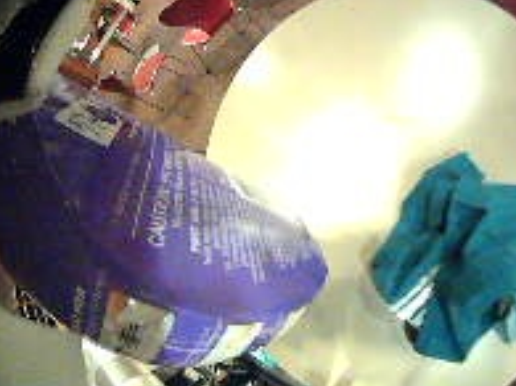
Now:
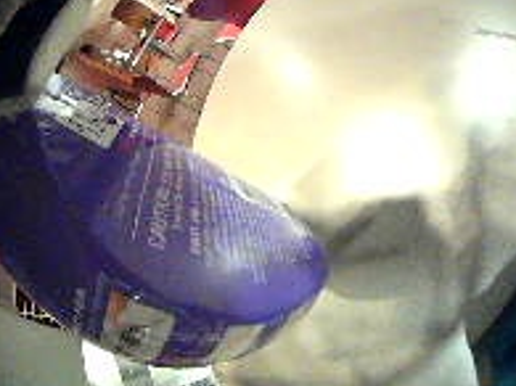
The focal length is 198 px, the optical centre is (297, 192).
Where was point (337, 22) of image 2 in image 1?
[306, 96]
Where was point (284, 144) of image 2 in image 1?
[277, 176]
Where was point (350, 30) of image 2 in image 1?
[314, 106]
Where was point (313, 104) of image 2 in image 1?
[292, 155]
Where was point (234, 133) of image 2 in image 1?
[241, 164]
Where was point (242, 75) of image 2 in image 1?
[240, 121]
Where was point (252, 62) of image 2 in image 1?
[248, 112]
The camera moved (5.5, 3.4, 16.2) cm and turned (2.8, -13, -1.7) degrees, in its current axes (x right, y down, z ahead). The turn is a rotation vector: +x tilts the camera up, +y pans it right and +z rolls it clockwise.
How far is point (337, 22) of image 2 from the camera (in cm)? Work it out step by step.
Same point in image 1: (306, 96)
Lens distortion: too large to triangulate
Estimated depth ≈ 17.7 cm
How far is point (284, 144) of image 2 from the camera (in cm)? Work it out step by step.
Same point in image 1: (277, 176)
Lens distortion: small
Corrected for the turn = (277, 176) rotated by (-2.8, 13, 1.7) degrees = (322, 186)
Disparity in y = 186 - 144 = 42 px
Pixels from centre = 186 - 192 = -6 px
Depth = (focal length × move down - pixels from centre × move ahead) / disparity = (198 × 3.4 - (-6) × 16.2) / 42 = (673.2 - (-97.2)) / 42 = 770.4 / 42 = 18.3 cm
